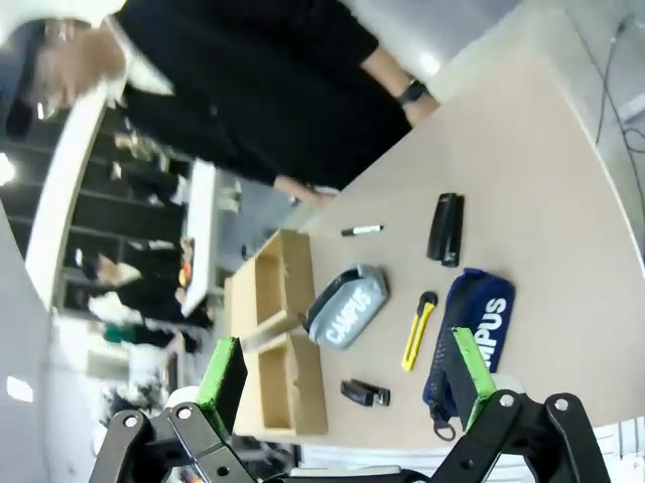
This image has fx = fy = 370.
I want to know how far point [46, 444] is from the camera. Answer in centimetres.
359.4cm

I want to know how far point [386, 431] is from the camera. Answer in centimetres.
64.1cm

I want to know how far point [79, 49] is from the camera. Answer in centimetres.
52.2cm

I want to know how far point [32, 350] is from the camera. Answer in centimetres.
355.8cm

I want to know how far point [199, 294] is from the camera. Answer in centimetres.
195.1cm

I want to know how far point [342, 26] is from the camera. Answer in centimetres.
63.0cm

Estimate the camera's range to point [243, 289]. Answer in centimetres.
113.8cm

